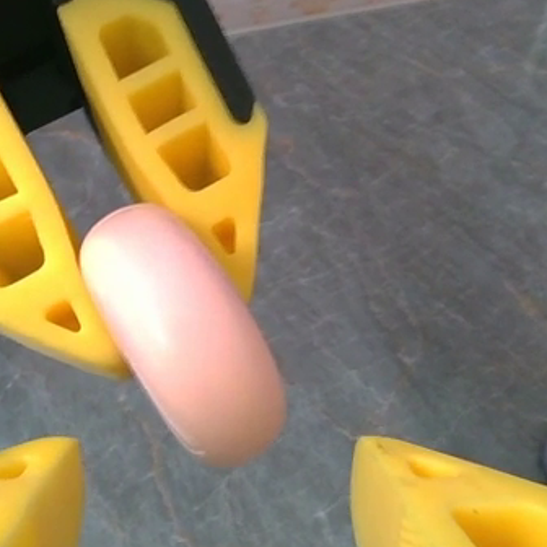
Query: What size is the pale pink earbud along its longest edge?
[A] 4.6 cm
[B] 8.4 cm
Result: A
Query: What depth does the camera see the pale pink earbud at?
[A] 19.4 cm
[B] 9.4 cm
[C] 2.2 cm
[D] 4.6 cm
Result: B
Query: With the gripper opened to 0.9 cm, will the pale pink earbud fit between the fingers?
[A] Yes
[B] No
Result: B
